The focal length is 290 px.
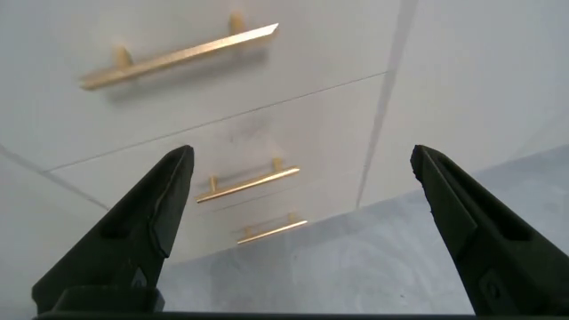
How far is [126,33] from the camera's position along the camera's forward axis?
20.5 cm

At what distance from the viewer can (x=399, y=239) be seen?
79.9 centimetres

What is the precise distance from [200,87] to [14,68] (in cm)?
12.9

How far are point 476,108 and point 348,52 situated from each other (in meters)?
0.28

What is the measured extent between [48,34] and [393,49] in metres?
0.29

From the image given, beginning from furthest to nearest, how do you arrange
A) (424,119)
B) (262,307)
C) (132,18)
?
(262,307) > (424,119) > (132,18)

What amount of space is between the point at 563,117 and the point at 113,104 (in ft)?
2.57

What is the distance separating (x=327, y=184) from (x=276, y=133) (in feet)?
0.62

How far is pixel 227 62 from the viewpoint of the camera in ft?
0.82

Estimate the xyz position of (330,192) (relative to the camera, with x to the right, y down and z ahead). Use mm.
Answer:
(88, 59, 532)

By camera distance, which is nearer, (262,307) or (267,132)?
(267,132)

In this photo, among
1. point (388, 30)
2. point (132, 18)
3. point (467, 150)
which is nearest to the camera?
point (132, 18)

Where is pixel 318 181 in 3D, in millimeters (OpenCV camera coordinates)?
(61, 36, 483)

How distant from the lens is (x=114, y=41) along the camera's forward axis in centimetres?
20.8

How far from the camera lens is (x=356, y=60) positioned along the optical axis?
28.9cm

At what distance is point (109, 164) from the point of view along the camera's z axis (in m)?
0.31

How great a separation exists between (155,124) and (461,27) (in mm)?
322

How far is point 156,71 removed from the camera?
22.9 cm

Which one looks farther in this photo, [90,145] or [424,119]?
[424,119]

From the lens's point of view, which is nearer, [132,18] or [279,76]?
[132,18]

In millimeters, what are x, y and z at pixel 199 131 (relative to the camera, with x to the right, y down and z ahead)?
(-88, -31, 308)

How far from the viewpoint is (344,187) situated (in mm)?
529

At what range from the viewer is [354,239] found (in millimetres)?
819
